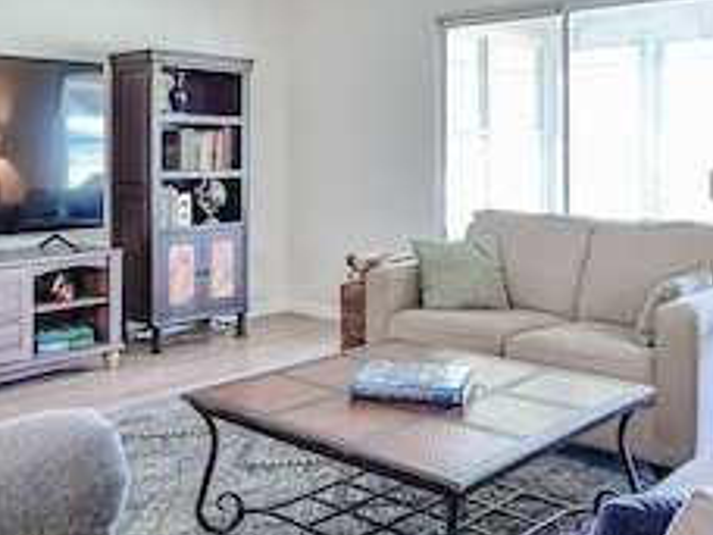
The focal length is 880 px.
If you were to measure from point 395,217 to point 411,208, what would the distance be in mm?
134

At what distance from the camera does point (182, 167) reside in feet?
17.0

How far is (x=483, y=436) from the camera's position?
2318mm

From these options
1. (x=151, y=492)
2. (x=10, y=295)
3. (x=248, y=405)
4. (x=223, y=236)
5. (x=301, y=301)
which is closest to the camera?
(x=248, y=405)

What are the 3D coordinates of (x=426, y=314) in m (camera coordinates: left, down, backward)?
(-0.30, 0.19, -3.94)

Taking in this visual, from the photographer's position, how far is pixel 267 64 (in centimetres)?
605

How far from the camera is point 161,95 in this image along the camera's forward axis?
16.3 ft

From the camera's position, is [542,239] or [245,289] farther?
[245,289]

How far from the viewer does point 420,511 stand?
9.23 feet

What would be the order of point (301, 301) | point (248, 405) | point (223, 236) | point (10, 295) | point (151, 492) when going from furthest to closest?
point (301, 301) > point (223, 236) > point (10, 295) > point (151, 492) > point (248, 405)

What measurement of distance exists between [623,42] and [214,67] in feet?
7.77

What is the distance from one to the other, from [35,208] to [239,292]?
4.46 feet

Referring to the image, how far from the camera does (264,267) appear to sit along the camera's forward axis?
616 centimetres

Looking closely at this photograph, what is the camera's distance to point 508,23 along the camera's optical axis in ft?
17.0

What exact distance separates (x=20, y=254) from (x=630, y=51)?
11.1 ft

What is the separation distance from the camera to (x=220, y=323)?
19.0 feet

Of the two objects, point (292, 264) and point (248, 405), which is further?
point (292, 264)

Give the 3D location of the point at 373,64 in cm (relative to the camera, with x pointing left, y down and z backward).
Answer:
(-10, -136, -569)

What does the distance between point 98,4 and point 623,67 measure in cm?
303

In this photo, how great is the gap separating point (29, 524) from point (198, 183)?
4.02 m

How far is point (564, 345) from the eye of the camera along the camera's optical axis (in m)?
3.44

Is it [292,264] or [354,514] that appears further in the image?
[292,264]

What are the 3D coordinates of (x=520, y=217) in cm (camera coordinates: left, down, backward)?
(-80, -27, -438)
